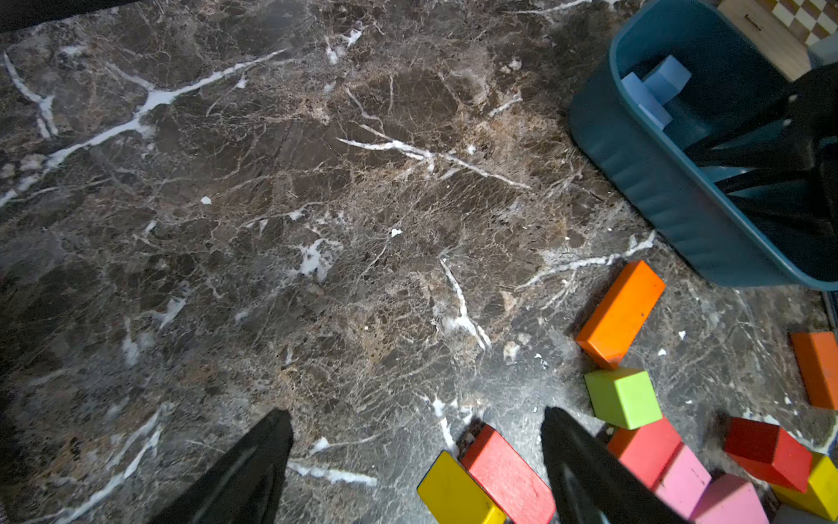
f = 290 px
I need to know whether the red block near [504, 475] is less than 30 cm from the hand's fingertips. yes
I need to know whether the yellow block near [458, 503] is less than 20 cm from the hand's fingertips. yes
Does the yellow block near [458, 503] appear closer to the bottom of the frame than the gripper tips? yes
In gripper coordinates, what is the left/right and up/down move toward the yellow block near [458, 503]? right by 2.8 cm and down by 11.6 cm
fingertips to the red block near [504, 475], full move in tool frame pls right by 5.9 cm, down by 11.4 cm and forward by 4.5 cm
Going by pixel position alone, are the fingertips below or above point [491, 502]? above
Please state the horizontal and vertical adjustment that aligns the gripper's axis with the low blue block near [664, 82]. right by 24.4 cm and up by 9.8 cm
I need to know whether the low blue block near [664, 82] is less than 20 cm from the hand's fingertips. no
